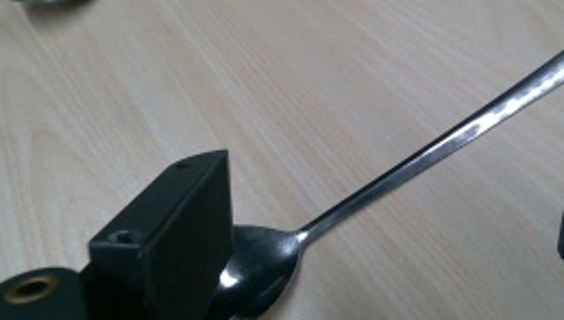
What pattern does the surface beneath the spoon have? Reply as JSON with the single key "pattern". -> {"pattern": "wood grain"}
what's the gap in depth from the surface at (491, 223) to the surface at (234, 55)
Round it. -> Around 0.06 m
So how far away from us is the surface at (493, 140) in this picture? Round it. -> Around 0.16 m
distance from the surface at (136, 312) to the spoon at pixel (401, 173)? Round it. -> Around 0.11 m
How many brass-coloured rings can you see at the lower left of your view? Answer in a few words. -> Just one ring.
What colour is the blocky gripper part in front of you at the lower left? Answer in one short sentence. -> The blocky gripper part is black.
